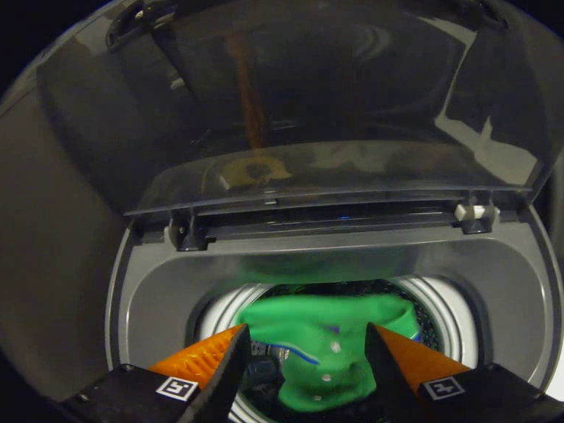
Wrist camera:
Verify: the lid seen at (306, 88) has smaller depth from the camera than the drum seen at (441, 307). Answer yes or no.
yes

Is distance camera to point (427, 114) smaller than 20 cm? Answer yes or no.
yes

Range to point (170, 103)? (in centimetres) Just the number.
10.5

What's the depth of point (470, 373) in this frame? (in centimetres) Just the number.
4.7

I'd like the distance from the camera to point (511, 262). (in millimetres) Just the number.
114

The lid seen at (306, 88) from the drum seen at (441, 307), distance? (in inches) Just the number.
9.2

